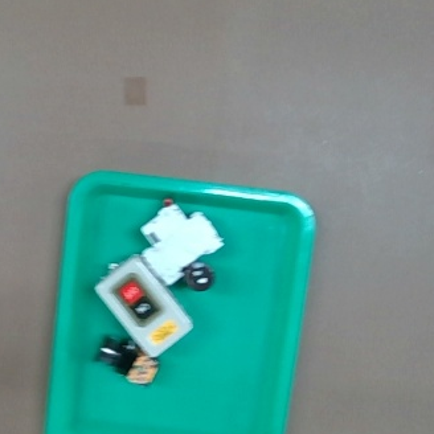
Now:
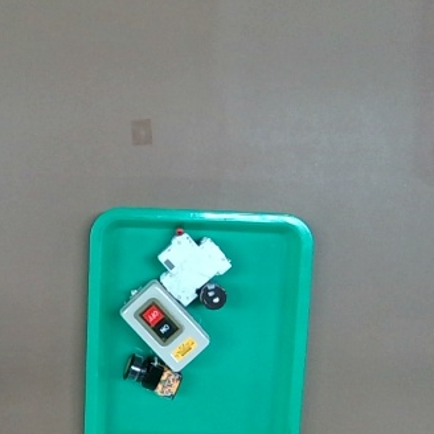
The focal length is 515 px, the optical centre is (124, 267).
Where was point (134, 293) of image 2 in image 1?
[112, 267]
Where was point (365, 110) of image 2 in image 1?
[383, 86]
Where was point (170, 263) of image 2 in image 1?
[154, 237]
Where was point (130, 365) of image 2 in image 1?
[102, 347]
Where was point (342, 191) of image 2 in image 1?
[350, 173]
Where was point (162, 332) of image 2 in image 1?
[140, 312]
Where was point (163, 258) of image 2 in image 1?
[147, 231]
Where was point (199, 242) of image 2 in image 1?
[189, 216]
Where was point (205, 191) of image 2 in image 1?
[200, 161]
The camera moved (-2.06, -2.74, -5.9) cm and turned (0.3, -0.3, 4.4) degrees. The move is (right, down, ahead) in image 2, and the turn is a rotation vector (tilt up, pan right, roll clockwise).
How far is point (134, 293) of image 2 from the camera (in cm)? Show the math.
In image 1: (112, 267)
Lens distortion: small
Corrected for the turn = (112, 267) rotated by (-0.3, 0.3, -4.4) degrees = (115, 271)
Shift in y = 271 - 293 = -22 px
Pixels from centre = 271 - 267 = 4 px
Depth = (focal length × move down - pixels from centre × move ahead) / shift = (515 × (-2.74) - 4 × (-5.9)) / (-22) = (-1411.1 - (-23.6)) / (-22) = -1387.5 / (-22) = 63.1 cm
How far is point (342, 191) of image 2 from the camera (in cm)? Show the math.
In image 1: (350, 173)
Lens distortion: small
Corrected for the turn = (350, 173) rotated by (-0.3, 0.3, -4.4) degrees = (345, 158)
Shift in y = 158 - 191 = -33 px
Pixels from centre = 158 - 267 = -109 px
Depth = (focal length × move down - pixels from centre × move ahead) / shift = (515 × (-2.74) - (-109) × (-5.9)) / (-33) = (-1411.1 - 643.1) / (-33) = -2054.2 / (-33) = 62.2 cm
